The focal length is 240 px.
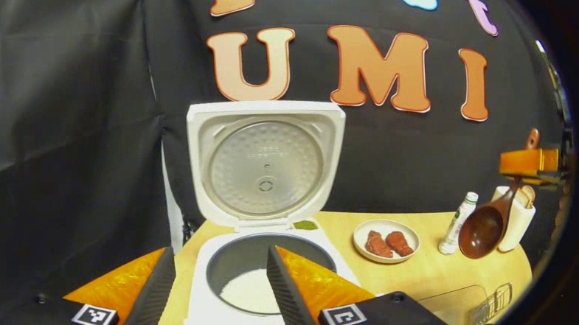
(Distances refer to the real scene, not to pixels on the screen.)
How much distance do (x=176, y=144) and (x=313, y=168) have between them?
74.8 cm

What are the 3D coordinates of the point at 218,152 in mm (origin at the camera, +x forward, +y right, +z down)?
(341, -106, -16)

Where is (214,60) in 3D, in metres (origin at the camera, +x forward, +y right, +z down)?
(0.788, -0.264, -0.444)

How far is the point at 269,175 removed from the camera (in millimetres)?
380

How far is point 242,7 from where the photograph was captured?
69.0 cm

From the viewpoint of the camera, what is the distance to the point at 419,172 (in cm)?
79.0

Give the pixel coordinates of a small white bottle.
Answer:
(456,222)

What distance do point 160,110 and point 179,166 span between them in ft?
0.98

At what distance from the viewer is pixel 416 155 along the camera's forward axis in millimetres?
774

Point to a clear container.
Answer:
[473,305]

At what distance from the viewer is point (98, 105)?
54.3 centimetres

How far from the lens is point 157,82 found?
81.7cm

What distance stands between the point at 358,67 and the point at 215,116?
1.957 feet

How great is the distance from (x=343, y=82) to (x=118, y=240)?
101.9cm

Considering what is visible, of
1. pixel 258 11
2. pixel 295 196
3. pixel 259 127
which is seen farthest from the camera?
pixel 258 11

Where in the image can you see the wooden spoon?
[483,231]

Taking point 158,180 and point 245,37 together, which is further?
point 158,180

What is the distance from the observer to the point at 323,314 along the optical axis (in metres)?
0.07

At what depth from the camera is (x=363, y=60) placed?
0.69 metres

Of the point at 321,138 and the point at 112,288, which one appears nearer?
the point at 112,288
